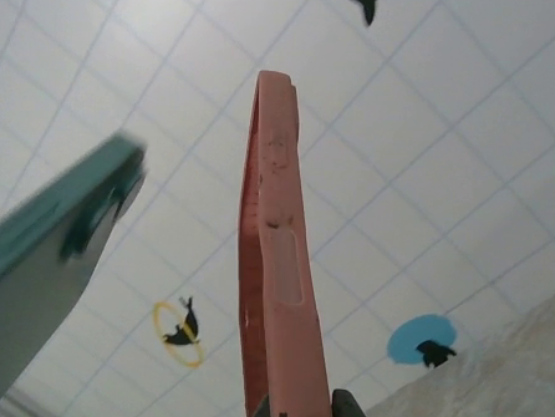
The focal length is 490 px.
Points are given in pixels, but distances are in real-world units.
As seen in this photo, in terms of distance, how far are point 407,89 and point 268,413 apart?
41.7cm

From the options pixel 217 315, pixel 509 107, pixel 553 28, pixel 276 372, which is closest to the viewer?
pixel 276 372

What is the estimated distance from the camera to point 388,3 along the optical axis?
1.402 ft

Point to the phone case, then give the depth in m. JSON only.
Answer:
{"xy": [273, 253], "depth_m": 0.099}

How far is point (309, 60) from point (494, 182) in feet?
0.69

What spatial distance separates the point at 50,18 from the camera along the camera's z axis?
512mm

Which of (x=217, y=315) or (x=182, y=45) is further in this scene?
(x=217, y=315)

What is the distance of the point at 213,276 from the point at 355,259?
17.7 cm

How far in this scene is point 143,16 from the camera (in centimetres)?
48.7

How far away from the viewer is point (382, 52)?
44.4 centimetres

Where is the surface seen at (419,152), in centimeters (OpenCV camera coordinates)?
(13.8, -5.4, 47.1)

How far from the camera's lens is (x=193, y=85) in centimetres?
50.3

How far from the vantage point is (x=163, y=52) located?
1.631 ft

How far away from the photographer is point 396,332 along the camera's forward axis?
561 millimetres

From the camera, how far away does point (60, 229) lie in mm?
104

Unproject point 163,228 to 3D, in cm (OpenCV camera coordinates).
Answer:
(-13.5, 2.4, 58.4)

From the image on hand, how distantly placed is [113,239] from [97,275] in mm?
66

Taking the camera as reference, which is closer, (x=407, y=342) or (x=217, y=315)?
(x=407, y=342)
